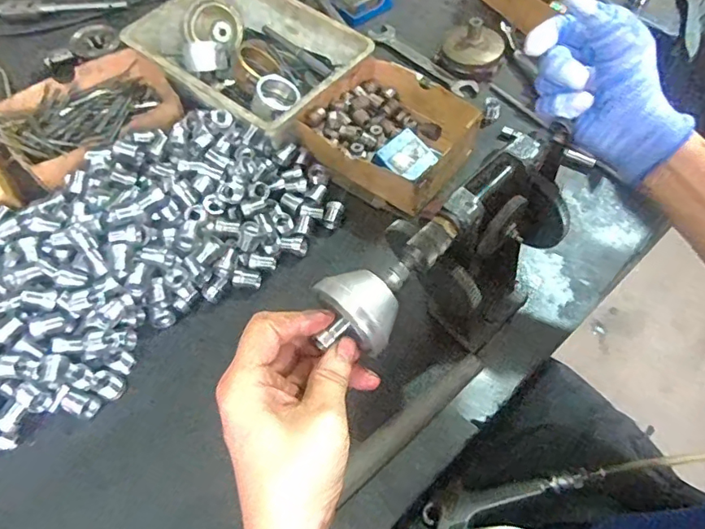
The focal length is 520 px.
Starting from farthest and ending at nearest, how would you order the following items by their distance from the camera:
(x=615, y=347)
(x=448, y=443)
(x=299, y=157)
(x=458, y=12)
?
(x=615, y=347) → (x=458, y=12) → (x=299, y=157) → (x=448, y=443)

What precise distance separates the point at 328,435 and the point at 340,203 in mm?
313

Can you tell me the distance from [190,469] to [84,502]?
82 millimetres

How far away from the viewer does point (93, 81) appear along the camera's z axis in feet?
2.059

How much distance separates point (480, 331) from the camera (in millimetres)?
465

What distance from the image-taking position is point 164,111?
586 millimetres

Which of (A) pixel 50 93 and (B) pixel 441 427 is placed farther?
(A) pixel 50 93

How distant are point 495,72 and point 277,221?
1.095ft

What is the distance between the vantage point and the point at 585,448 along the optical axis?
50.3cm

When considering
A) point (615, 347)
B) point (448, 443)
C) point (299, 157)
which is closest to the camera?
point (448, 443)

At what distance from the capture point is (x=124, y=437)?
445 millimetres

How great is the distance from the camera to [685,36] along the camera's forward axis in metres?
0.495

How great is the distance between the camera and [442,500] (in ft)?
1.718

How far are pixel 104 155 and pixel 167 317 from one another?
188mm

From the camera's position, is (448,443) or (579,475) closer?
(448,443)

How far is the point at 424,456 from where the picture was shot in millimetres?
418

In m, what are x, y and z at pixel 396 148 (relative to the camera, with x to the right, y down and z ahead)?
(0.046, -0.121, 0.545)

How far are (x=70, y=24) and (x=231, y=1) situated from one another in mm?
227

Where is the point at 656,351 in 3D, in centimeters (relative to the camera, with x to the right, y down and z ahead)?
(65.1, 18.5, 107.6)

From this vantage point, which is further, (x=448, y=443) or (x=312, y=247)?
(x=312, y=247)

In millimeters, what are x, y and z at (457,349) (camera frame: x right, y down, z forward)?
(93, 75, 458)

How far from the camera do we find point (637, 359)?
1064 mm

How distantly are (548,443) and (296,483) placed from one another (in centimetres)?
35.6
